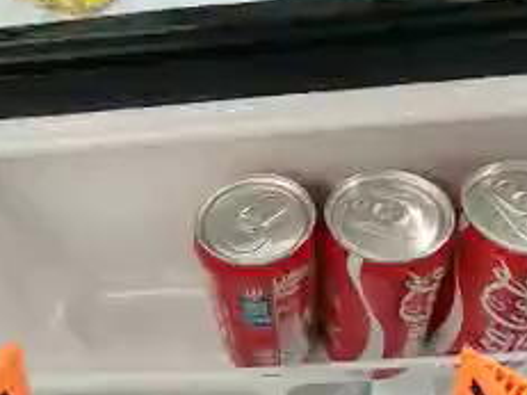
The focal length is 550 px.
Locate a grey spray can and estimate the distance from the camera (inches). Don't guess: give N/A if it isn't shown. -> N/A
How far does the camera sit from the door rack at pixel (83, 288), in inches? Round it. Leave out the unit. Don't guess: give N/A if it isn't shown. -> 13
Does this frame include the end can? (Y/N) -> Y
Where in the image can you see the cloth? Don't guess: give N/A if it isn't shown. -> N/A
